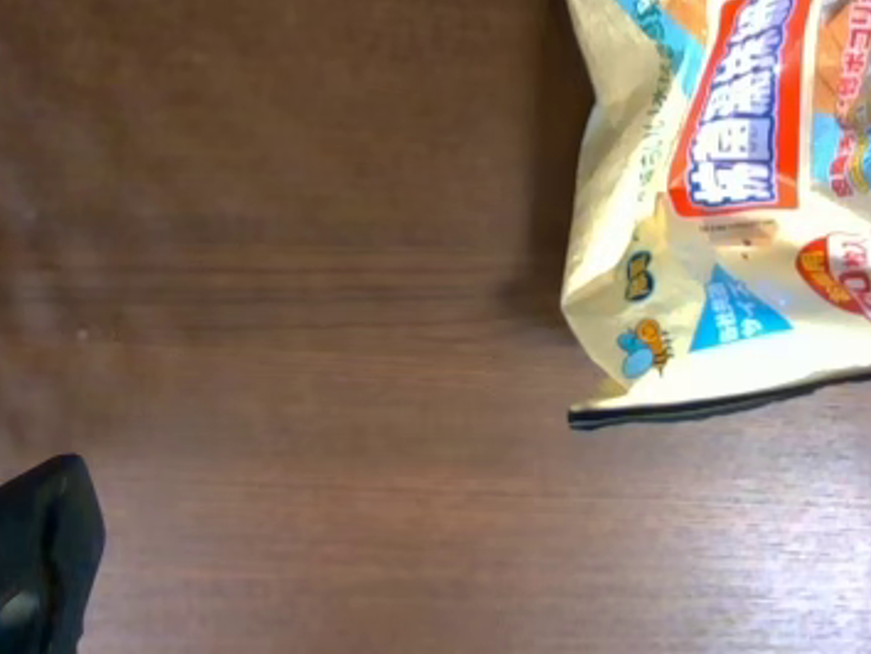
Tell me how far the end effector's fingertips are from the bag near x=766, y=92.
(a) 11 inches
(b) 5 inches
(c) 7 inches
(c)

